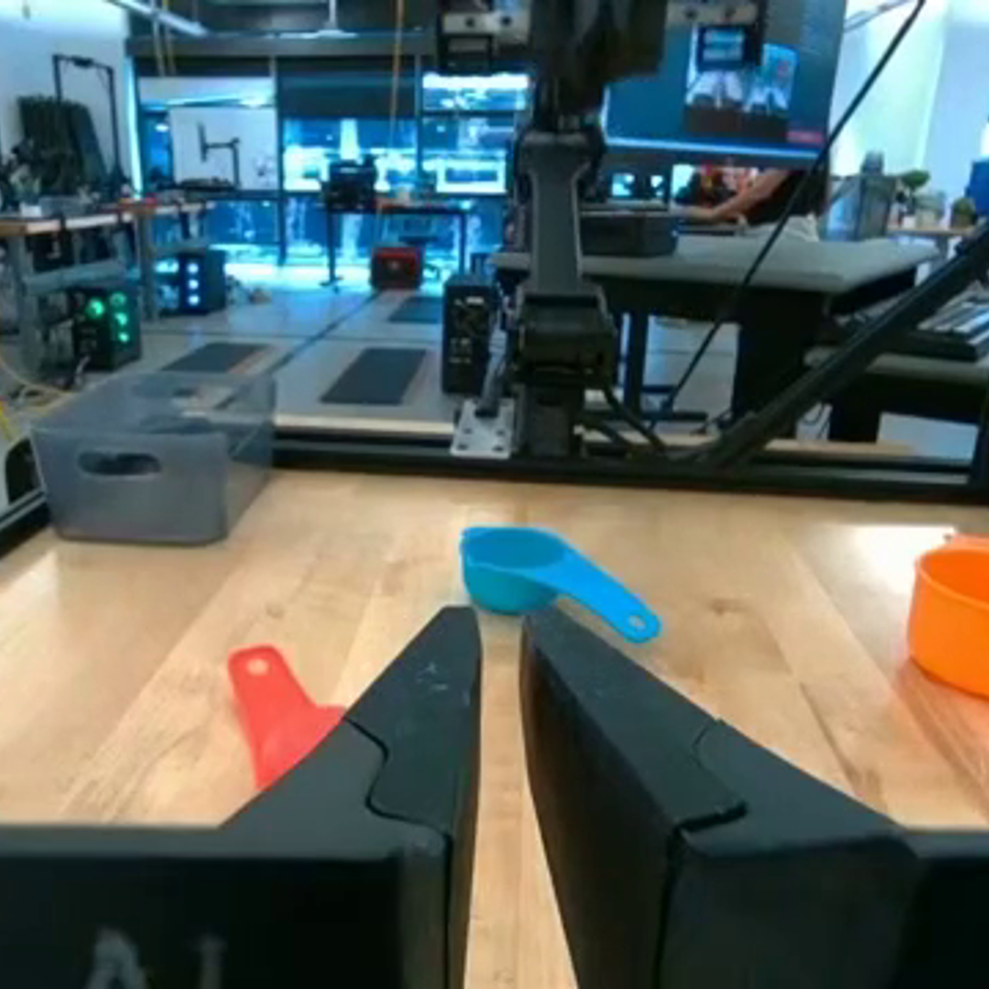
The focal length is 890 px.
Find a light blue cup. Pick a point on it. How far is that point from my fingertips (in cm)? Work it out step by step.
Where the fingertips would meet: at (493, 658), depth ≈ 11.0 cm
Light blue cup: at (528, 567), depth ≈ 50.4 cm
Ahead = object depth - fingertip depth = 50.4 - 11.0 = 39.4 cm
Right of the fingertips ≈ 5.7 cm
Down from the fingertips ≈ 1.7 cm
Total distance = √(ahead² + right² + down²) = √(39.4² + 5.7² + 1.7²) = 39.8 cm
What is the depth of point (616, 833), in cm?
7.0
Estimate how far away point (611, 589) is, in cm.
49.3
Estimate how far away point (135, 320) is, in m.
4.960
